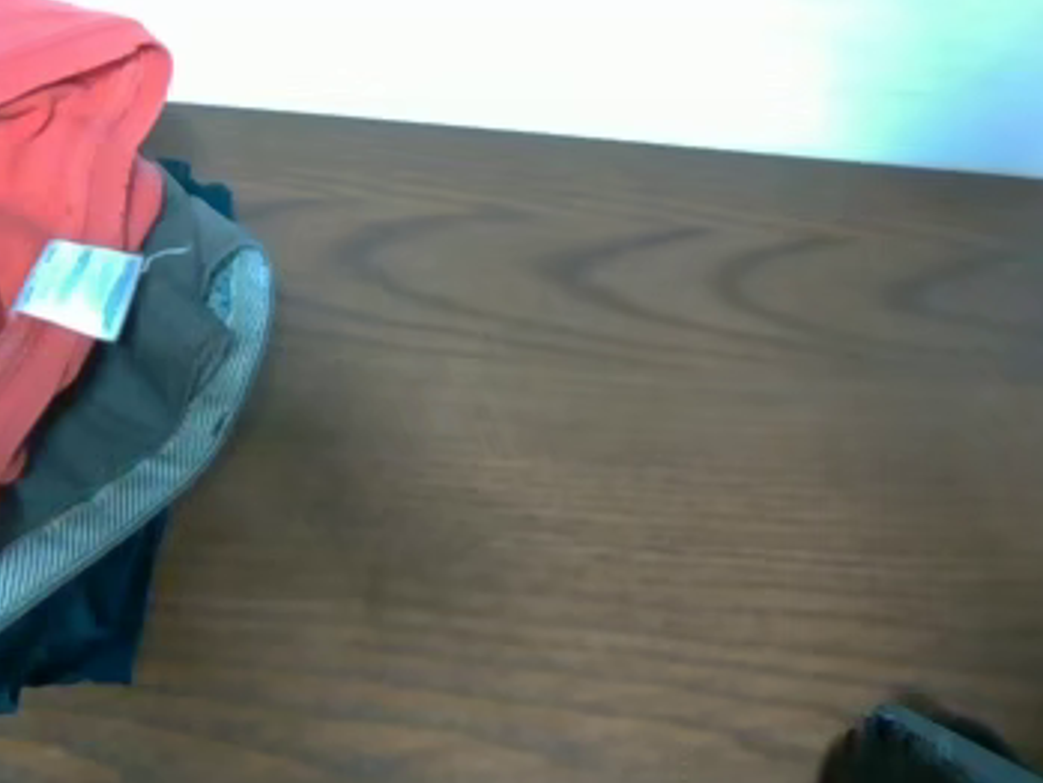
is the small white tag thinner than 5 cm across
Write 1 for yes and 0 for no. Answer: 1
If I'm looking through this camera, how far away is the small white tag? A rough figure will do. Answer: 32 cm
